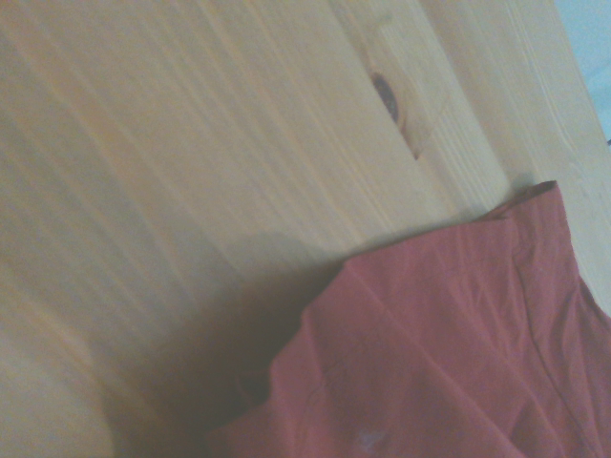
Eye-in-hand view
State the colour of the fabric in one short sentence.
The fabric is a dull red.

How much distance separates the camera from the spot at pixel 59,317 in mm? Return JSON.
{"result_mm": 112}

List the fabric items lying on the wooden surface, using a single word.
Cloth

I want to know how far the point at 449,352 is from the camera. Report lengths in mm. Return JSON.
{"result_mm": 212}

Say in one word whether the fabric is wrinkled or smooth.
Wrinkled

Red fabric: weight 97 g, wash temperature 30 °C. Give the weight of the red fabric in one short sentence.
The red fabric weighs 97 g.

